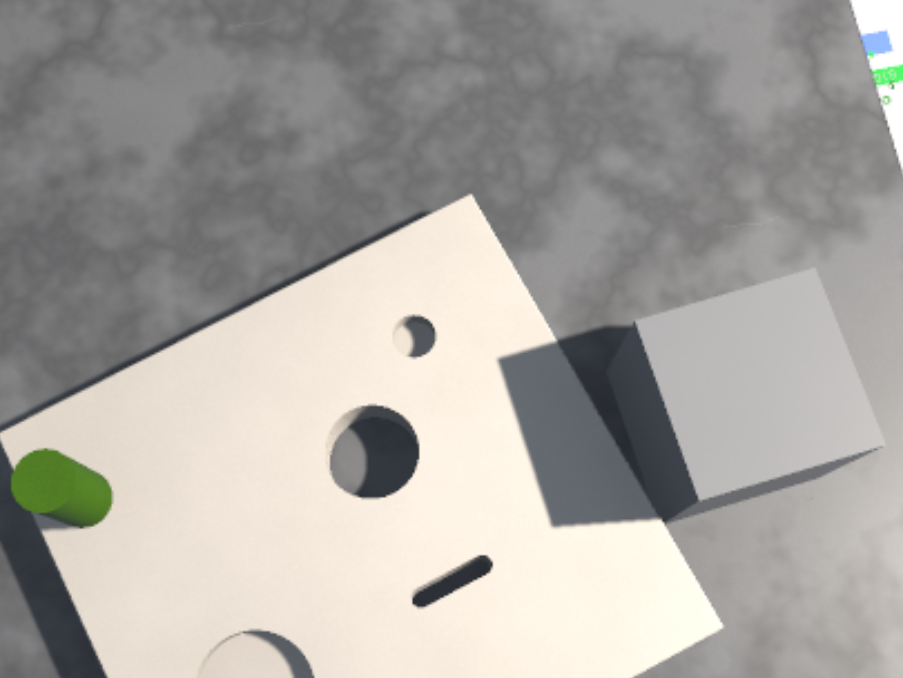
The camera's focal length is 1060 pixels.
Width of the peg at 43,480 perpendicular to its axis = 15 millimeters
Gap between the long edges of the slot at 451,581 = 5 millimeters
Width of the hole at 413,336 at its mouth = 12 millimeters
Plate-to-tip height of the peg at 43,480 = 28 millimeters
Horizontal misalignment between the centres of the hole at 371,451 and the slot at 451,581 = 39 millimeters
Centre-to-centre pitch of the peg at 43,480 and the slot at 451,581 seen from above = 96 millimeters
